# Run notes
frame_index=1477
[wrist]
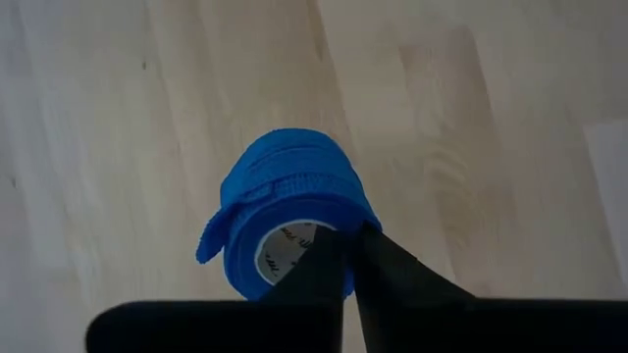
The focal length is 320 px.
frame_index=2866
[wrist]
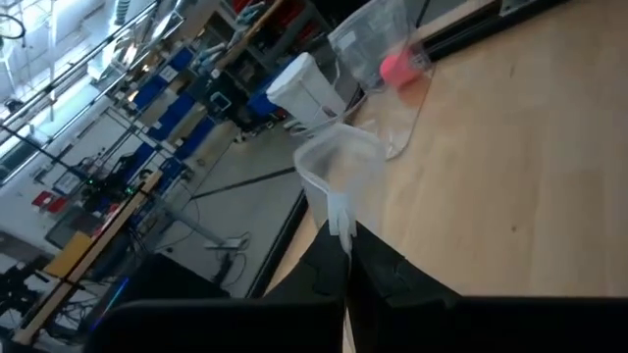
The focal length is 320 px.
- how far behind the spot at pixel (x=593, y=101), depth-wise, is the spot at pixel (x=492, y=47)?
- Approximately 17.2 centimetres
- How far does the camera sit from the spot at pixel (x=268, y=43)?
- Approximately 371.1 centimetres
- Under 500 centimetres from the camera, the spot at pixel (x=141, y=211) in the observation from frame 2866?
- Yes
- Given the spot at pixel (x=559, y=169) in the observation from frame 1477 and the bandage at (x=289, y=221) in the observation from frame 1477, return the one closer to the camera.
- The bandage at (x=289, y=221) in the observation from frame 1477
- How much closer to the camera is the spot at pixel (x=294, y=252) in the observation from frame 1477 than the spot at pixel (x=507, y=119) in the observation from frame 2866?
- 25.7 centimetres
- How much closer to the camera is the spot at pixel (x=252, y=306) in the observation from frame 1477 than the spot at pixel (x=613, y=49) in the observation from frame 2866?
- 28.3 centimetres
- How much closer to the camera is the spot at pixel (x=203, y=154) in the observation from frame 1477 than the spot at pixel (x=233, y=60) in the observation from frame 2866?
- 326.2 centimetres
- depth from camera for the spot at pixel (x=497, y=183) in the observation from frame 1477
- Approximately 18.4 centimetres
